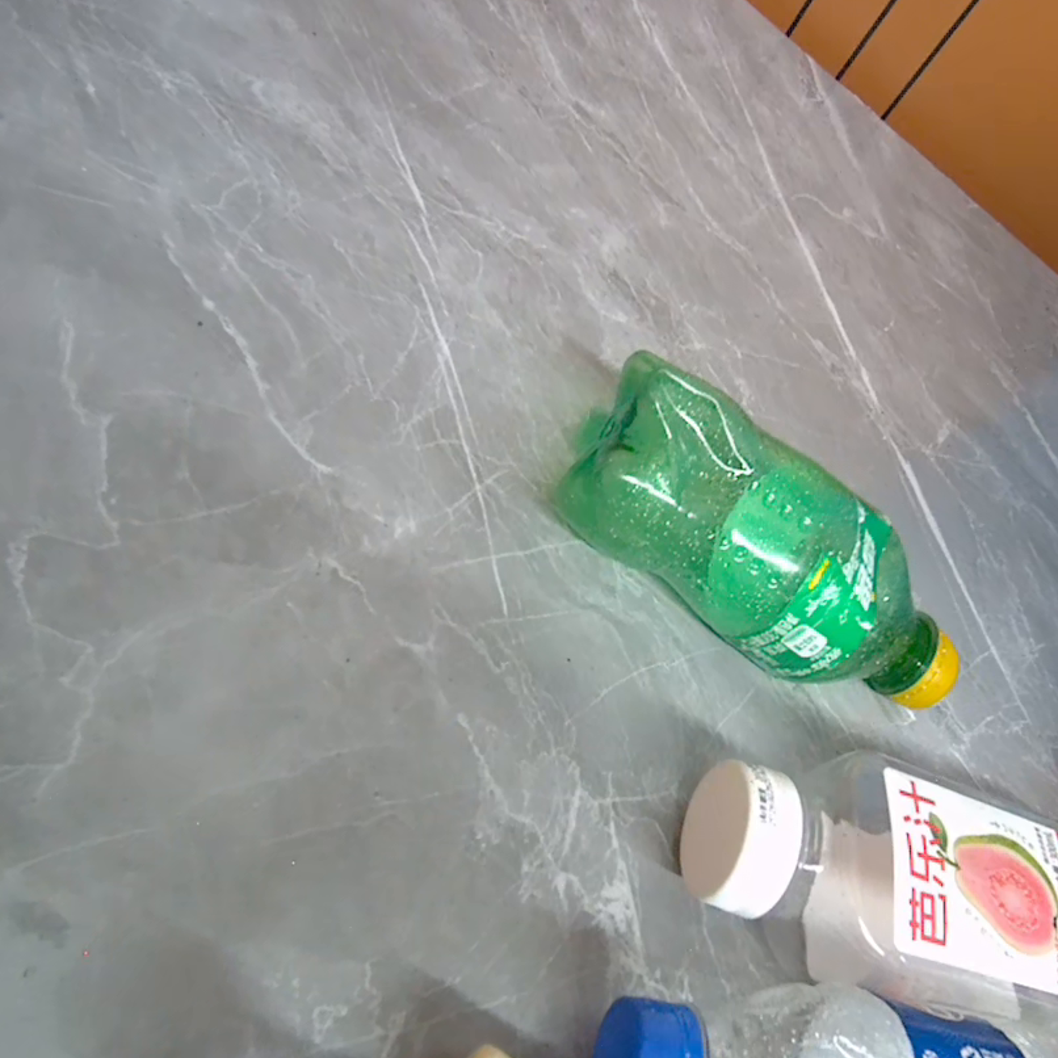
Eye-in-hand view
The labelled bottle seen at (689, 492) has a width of 5.8cm.
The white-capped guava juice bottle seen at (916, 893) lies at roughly 25.3cm from the camera.
